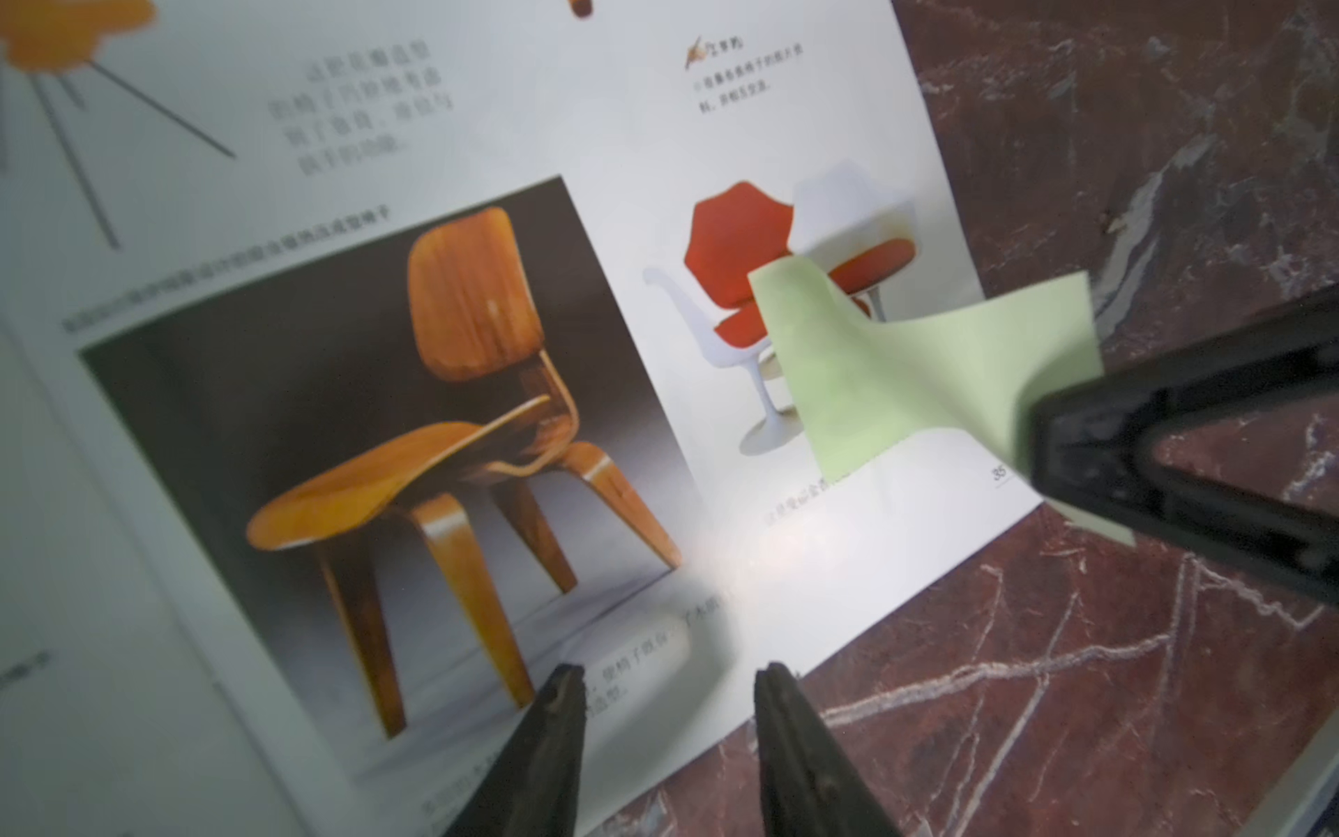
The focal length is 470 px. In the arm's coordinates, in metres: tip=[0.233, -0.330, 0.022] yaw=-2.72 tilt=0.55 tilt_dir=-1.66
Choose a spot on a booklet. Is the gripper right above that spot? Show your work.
Booklet: pixel (383, 242)
Going straight down, the gripper lands at: (657, 661)
Offset right in the picture ~ -0.054 m
Offset up in the picture ~ 0.081 m
Picture right, in the arm's axes = (cos(yaw), sin(yaw)) = (cos(-2.72), sin(-2.72)) = (-0.912, -0.409)
Picture up, in the arm's axes = (-sin(yaw), cos(yaw)) = (0.409, -0.912)
Move = offset right * picture right + offset up * picture up = -0.054 * (-0.912, -0.409) + 0.081 * (0.409, -0.912) = (0.082, -0.052) m
Goal = tip + move = (0.233, -0.330) + (0.082, -0.052) = (0.315, -0.382) m
Distance to move = sqrt(0.082**2 + (-0.052)**2) = 0.097 m
Lined up (within 0.02 m)? 0.097 >= 0.02, so no
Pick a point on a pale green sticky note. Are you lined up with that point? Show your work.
Pale green sticky note: pixel (997, 350)
Going straight down, the gripper lands at: (657, 661)
Offset right in the picture ~ 0.050 m
Offset up in the picture ~ 0.061 m
Picture right, in the arm's axes = (cos(yaw), sin(yaw)) = (cos(-2.72), sin(-2.72)) = (-0.912, -0.409)
Picture up, in the arm's axes = (-sin(yaw), cos(yaw)) = (0.409, -0.912)
Move = offset right * picture right + offset up * picture up = 0.050 * (-0.912, -0.409) + 0.061 * (0.409, -0.912) = (-0.021, -0.076) m
Goal = tip + move = (0.233, -0.330) + (-0.021, -0.076) = (0.212, -0.406) m
Distance to move = sqrt((-0.021)**2 + (-0.076)**2) = 0.079 m
Lined up (within 0.02 m)? 0.079 >= 0.02, so no
